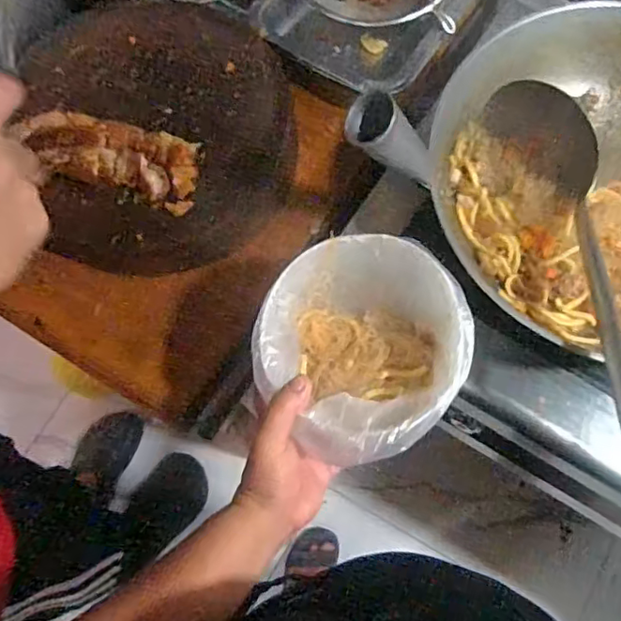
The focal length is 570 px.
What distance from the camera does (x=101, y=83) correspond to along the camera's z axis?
58.6 cm

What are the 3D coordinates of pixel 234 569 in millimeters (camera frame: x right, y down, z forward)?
(-48, 173, 377)

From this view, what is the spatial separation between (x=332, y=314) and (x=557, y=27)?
0.340m

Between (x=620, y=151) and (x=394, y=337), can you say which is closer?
(x=394, y=337)

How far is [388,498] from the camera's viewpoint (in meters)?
1.339

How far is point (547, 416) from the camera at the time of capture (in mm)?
480

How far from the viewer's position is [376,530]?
1.340 metres

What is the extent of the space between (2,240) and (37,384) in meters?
1.055

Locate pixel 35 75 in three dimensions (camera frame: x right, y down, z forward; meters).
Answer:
(-0.250, -0.215, 0.583)

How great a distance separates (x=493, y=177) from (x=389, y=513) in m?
1.043

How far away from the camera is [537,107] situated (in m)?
0.480

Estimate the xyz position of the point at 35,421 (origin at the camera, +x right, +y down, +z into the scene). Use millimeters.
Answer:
(-609, 259, 1366)

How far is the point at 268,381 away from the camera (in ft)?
1.324

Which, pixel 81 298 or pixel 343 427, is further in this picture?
pixel 81 298

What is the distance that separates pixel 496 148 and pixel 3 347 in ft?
3.726

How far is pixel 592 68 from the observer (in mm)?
537

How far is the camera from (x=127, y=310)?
1.906ft

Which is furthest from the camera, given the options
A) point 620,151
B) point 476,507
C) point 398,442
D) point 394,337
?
point 476,507

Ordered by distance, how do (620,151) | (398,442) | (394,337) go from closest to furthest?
(398,442), (394,337), (620,151)

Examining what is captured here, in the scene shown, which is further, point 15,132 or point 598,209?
point 15,132

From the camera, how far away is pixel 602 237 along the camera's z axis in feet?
1.536

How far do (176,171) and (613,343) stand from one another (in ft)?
1.320

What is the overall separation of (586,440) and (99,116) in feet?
1.739
